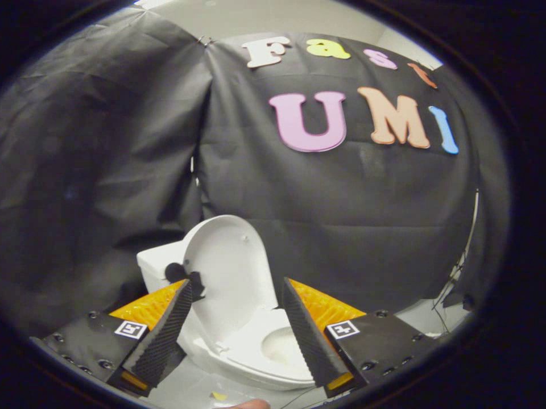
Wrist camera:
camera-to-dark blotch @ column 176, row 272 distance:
29.3 centimetres.
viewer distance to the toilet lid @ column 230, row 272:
46.9 centimetres.
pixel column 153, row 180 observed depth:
50.4 centimetres.
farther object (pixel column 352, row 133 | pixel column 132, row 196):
Pixel column 352, row 133.
